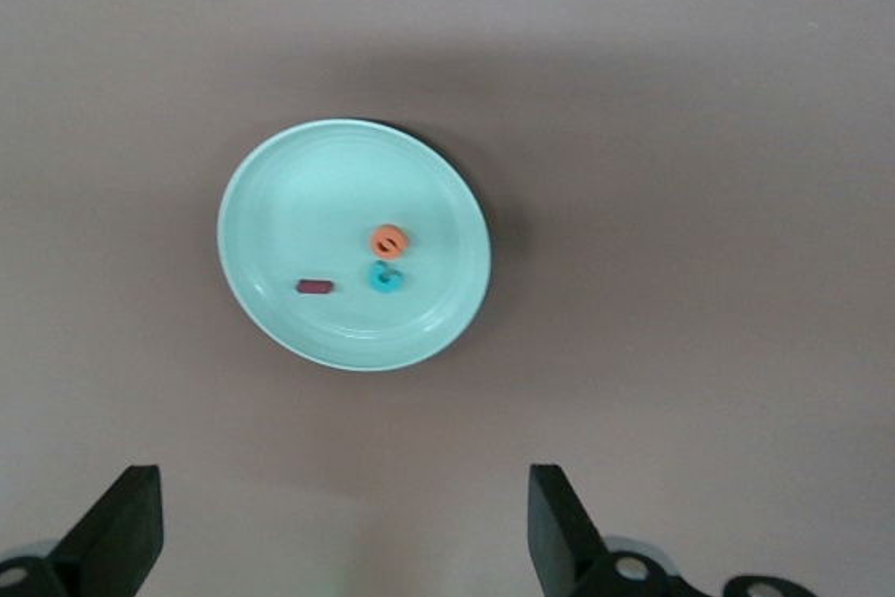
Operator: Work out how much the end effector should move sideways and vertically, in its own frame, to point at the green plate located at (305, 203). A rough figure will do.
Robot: Go 5cm left and 7cm up.
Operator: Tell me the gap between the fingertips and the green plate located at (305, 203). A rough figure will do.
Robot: Around 31cm to the green plate located at (305, 203).
